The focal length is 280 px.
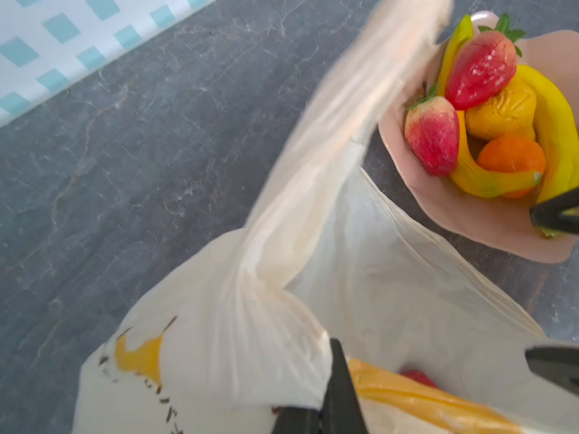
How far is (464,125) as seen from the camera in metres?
0.292

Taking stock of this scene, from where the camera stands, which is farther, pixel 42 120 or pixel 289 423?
pixel 42 120

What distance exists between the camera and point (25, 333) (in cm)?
33.3

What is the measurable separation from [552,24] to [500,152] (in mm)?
255

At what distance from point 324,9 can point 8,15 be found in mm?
394

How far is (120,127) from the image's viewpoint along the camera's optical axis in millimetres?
386

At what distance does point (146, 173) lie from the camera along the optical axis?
36.2 centimetres

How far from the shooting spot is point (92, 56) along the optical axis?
423 millimetres

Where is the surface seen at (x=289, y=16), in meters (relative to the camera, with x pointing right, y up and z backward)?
(0.002, 0.274, -0.399)

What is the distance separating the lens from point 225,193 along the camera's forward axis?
342 mm

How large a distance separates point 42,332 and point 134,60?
0.332 m

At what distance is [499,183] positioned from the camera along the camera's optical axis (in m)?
0.251

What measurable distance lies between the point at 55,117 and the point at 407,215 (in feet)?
1.538

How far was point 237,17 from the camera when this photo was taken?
0.410 meters

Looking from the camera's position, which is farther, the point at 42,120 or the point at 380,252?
the point at 42,120

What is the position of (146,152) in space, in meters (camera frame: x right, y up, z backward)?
(-0.176, 0.077, -0.370)

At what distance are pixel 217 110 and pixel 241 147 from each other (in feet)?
0.208

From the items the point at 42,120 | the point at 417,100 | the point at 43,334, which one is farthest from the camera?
the point at 42,120

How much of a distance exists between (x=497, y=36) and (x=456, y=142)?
0.097m

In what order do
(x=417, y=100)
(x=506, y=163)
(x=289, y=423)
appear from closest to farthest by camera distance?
(x=289, y=423), (x=506, y=163), (x=417, y=100)

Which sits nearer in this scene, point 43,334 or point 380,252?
point 380,252

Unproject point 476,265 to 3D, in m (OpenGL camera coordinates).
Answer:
(0.194, -0.047, -0.281)

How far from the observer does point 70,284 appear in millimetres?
340
